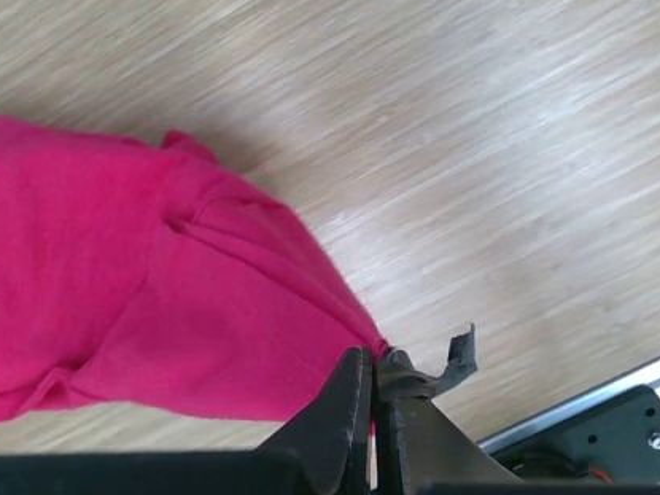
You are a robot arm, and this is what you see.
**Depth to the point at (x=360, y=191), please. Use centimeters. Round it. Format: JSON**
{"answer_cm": 36}

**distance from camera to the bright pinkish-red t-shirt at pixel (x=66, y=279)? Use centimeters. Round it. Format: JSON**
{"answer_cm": 36}

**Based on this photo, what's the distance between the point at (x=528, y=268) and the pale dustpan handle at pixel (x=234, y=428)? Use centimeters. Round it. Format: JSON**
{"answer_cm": null}

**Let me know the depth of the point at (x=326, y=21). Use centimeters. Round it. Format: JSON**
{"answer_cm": 34}

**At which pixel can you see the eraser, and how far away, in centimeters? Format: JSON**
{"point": null, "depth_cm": null}

